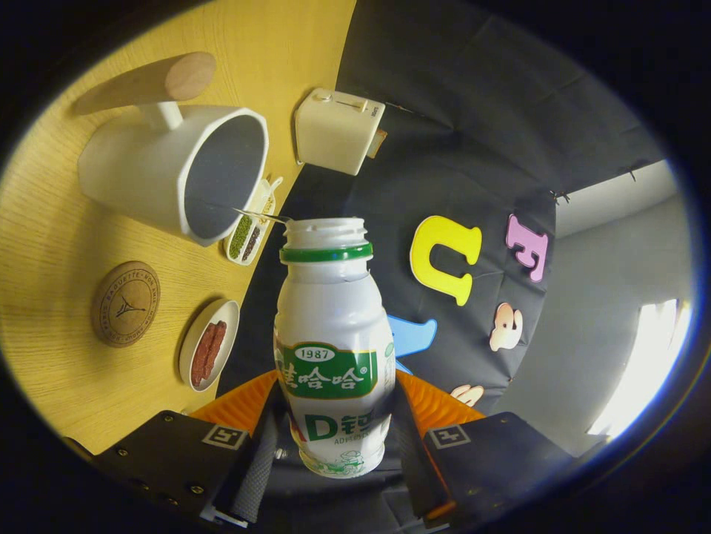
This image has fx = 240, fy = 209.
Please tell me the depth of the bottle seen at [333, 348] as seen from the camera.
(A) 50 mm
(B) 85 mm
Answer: B
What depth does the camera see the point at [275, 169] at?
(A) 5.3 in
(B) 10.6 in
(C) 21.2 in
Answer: C
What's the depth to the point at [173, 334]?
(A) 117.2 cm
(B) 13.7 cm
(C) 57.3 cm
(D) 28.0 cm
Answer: D
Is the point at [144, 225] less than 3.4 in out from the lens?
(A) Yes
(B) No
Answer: B
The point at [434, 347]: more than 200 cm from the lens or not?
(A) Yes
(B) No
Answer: B
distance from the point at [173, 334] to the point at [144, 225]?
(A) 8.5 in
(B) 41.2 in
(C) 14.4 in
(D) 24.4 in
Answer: A
